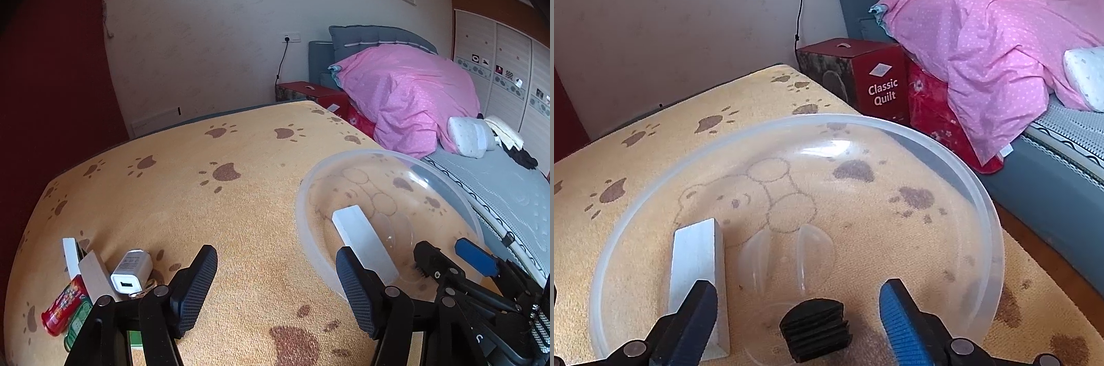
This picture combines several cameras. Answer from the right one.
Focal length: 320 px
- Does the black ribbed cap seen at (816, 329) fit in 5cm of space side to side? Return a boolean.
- true
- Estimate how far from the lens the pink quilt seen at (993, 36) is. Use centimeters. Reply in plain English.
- The pink quilt seen at (993, 36) lies at roughly 76.7cm from the camera.
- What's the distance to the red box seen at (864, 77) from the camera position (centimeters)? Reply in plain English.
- The z-distance from the camera to the red box seen at (864, 77) is 120.3cm.
